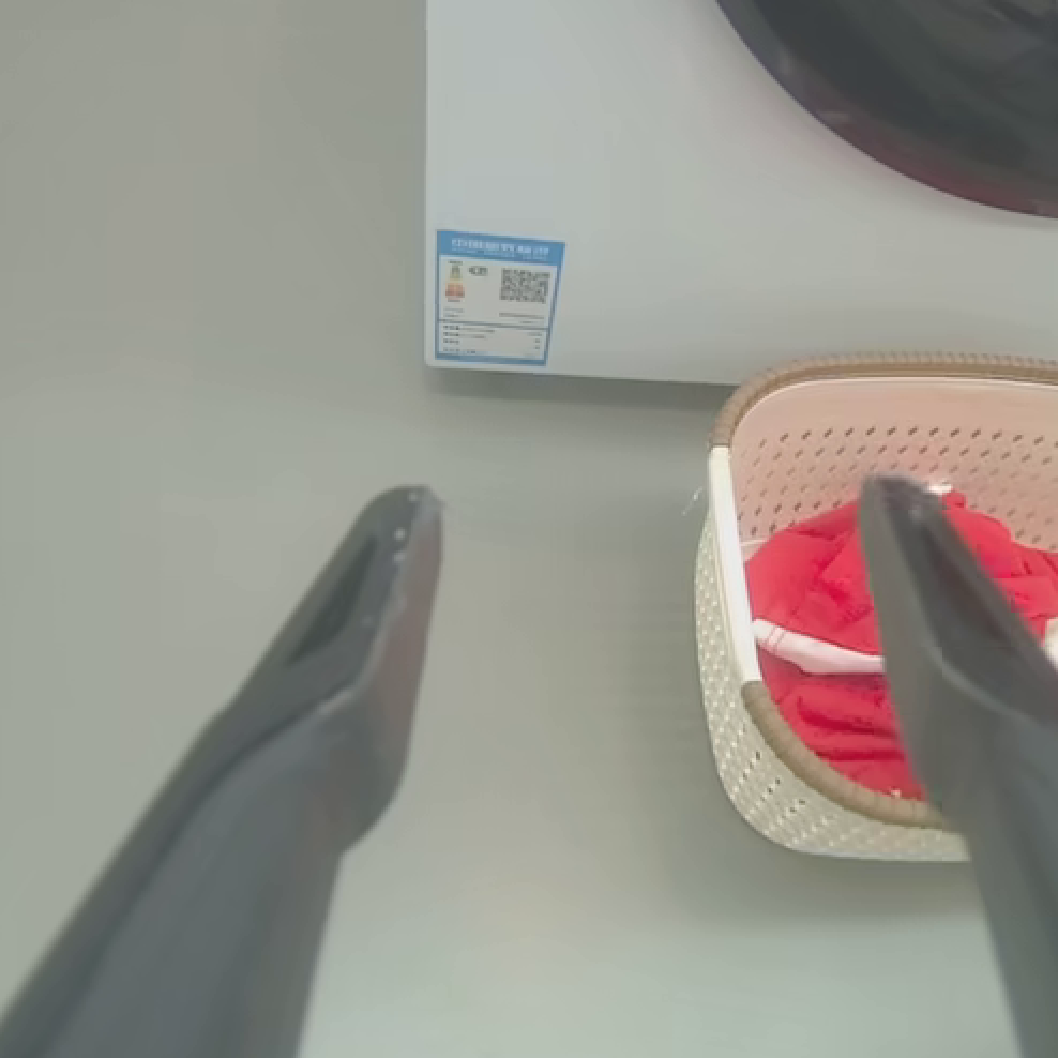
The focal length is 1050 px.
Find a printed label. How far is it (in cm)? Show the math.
Location: (502, 275)
Opposite edges: (436, 294), (553, 307)
Size in pixels = √((553 − 436)² + (307 − 294)²) = 118 px
Real size ≈ 6.4 cm
Depth = focal length × real size / size in pixels = 1050 × 6.4 / 118 = 56.9 cm
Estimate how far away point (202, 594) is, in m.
0.552
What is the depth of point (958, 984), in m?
0.507
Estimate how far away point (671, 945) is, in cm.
49.5
